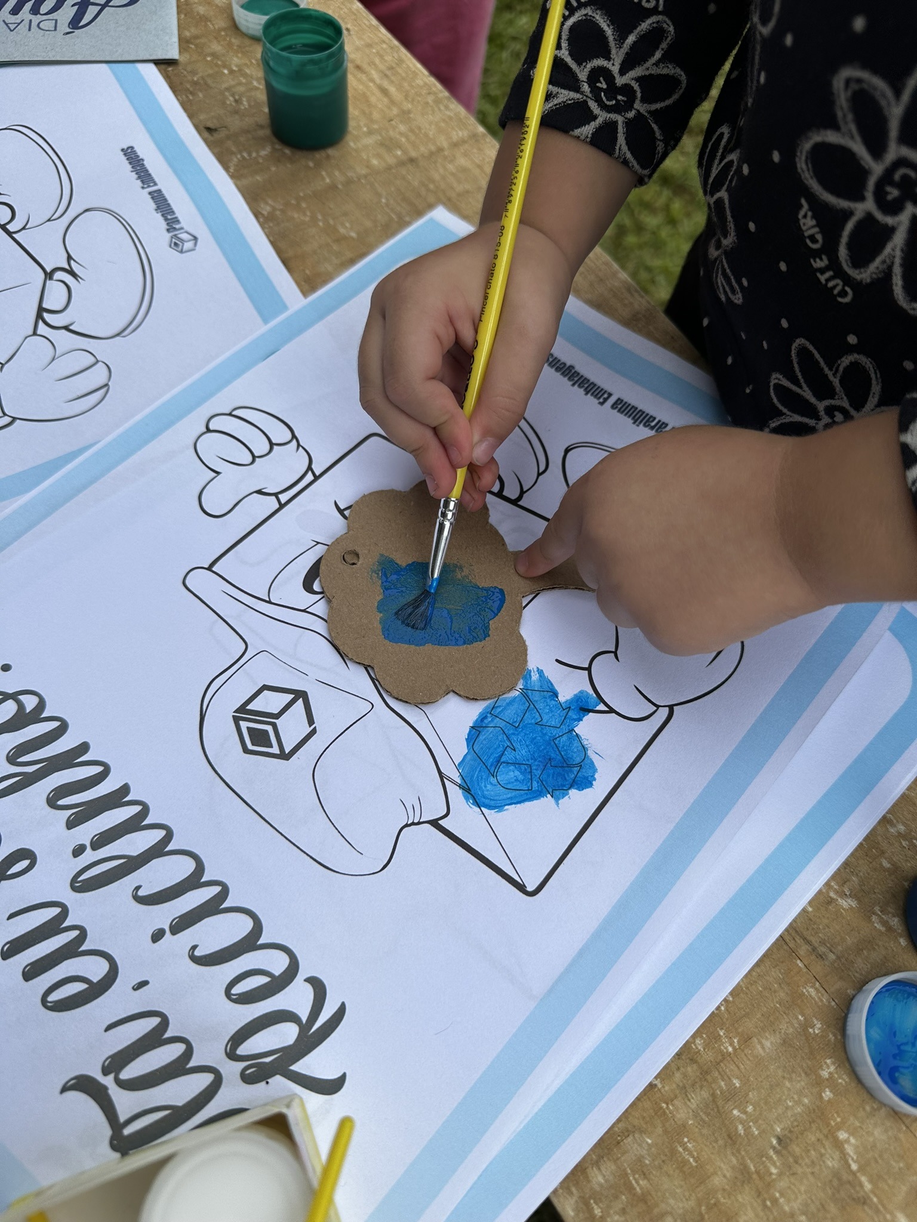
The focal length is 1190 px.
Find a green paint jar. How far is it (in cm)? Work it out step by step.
Position in the image: (306, 77)
Edges: (298, 9), (313, 148)
Apparent size = sqrt((313 - 298)^2 + (148 - 9)^2) = 140 px
Real size: about 5.1 cm
Distance from the camera = focal length * real size / apparent size = 1190 * 5.1 / 140 = 43.4 cm
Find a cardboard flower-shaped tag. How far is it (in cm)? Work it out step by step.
Position in the image: (460, 604)
Edges: (335, 540), (526, 660)
Apparent size = sqrt((526 - 335)^2 + (660 - 540)^2) = 226 px
Real size: about 6.8 cm
Distance from the camera = focal length * real size / apparent size = 1190 * 6.8 / 226 = 35.8 cm
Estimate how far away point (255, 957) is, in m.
0.312
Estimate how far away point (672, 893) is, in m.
0.321
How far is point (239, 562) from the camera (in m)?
0.362
